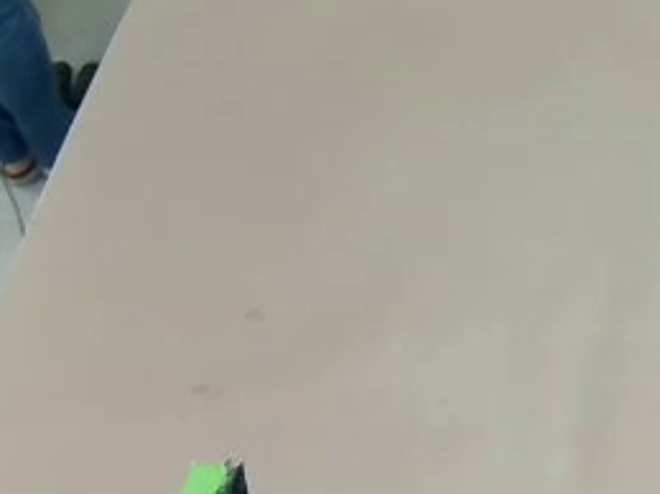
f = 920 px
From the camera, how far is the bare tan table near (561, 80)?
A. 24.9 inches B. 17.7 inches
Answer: A. 24.9 inches
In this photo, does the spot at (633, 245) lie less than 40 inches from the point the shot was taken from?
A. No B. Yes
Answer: B. Yes
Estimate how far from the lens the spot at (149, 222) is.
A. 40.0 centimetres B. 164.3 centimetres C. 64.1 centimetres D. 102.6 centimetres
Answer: C. 64.1 centimetres
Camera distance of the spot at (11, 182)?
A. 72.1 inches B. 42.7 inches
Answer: A. 72.1 inches
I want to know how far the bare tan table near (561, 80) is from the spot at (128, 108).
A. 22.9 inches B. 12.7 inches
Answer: B. 12.7 inches
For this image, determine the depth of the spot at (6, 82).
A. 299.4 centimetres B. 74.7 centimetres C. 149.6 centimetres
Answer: C. 149.6 centimetres
